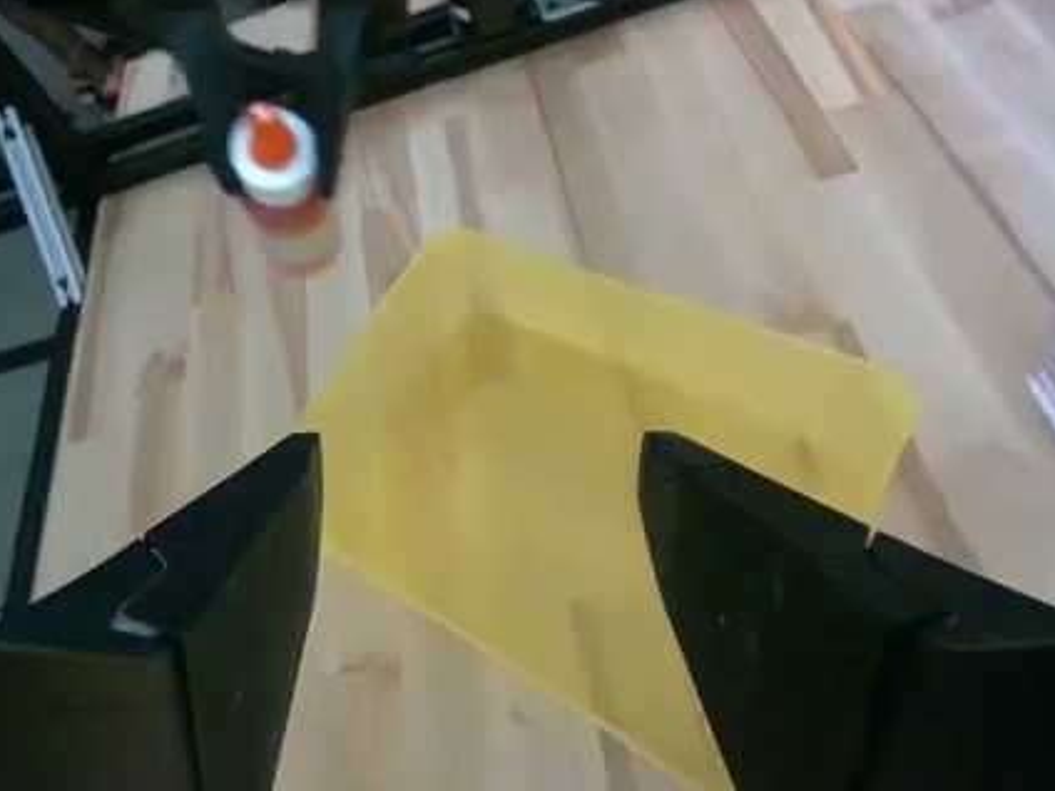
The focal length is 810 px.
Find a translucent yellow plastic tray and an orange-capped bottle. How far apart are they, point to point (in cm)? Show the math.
Translucent yellow plastic tray: pixel (521, 364), depth ~ 47.1 cm
Orange-capped bottle: pixel (272, 135), depth ~ 25.2 cm
Difference in the image plane ~ 13.0 cm
Depth difference = 47.1 - 25.2 = 21.9 cm
Distance = sqrt(difference in the image plane**2 + depth difference**2) = sqrt(13.0**2 + 21.9**2) = 25.5 cm
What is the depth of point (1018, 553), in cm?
34.3
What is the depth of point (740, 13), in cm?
57.3
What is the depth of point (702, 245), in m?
0.477
